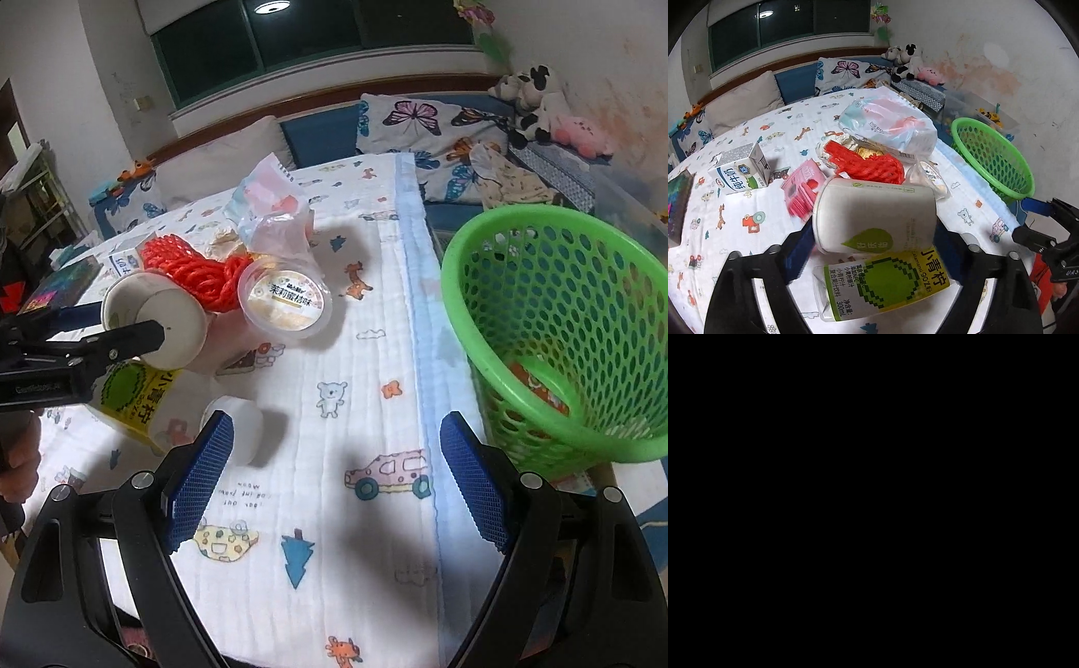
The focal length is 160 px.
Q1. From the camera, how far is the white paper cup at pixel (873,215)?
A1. approx. 97 mm

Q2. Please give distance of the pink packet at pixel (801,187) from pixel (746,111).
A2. approx. 1040 mm

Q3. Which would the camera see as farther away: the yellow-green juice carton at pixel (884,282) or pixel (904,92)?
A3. pixel (904,92)

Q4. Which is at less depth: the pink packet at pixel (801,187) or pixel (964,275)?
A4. pixel (964,275)

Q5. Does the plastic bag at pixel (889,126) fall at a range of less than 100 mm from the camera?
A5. no

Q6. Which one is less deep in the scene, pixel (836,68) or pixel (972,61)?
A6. pixel (972,61)

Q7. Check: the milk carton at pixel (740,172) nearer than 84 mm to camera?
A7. no

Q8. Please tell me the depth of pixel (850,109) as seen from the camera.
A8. approx. 208 mm

